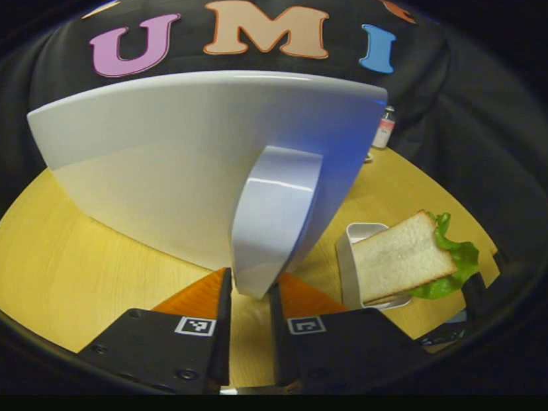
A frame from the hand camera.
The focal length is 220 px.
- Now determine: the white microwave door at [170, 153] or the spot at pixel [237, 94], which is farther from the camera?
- Between the white microwave door at [170, 153] and the spot at pixel [237, 94], the more distant from the lens is the white microwave door at [170, 153].
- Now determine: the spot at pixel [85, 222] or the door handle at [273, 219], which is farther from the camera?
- Between the spot at pixel [85, 222] and the door handle at [273, 219], the more distant from the lens is the spot at pixel [85, 222].
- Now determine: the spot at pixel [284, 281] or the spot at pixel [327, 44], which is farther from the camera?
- Between the spot at pixel [284, 281] and the spot at pixel [327, 44], the more distant from the lens is the spot at pixel [327, 44].
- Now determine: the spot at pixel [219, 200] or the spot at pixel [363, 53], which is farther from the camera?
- Between the spot at pixel [219, 200] and the spot at pixel [363, 53], the more distant from the lens is the spot at pixel [363, 53].
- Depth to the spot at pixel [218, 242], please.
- Along the camera's viewing axis, the spot at pixel [218, 242] is 16.2 cm out.
